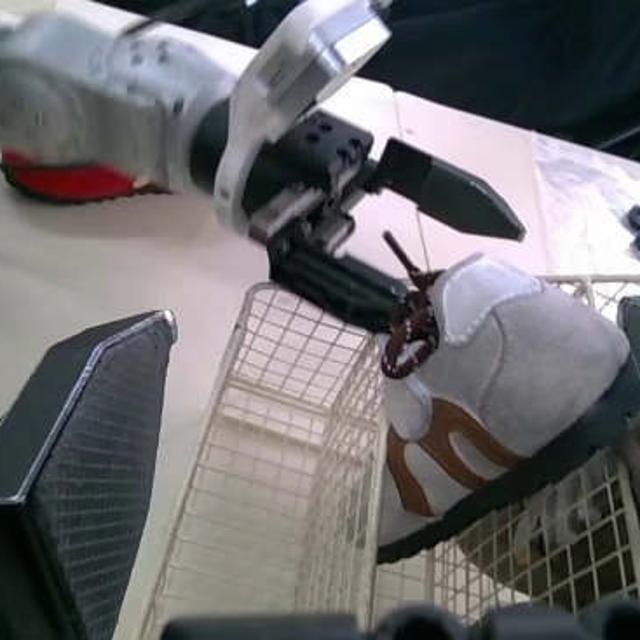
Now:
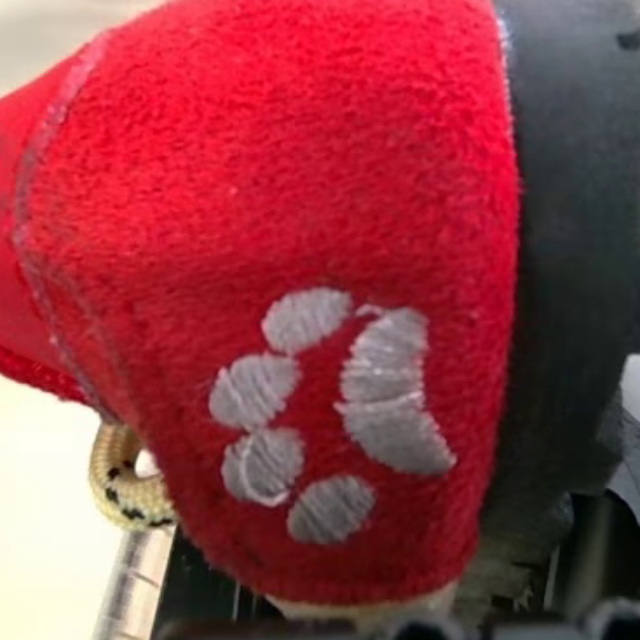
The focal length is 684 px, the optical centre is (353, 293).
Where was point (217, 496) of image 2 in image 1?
out of view
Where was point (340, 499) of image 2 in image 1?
out of view
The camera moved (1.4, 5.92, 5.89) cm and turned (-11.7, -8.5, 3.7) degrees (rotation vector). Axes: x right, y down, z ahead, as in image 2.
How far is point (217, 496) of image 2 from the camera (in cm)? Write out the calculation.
In image 1: out of view, so can't triangulate
Depth ≈ 5.9 cm
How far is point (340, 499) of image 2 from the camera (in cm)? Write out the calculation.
In image 1: out of view, so can't triangulate
Depth ≈ 5.9 cm
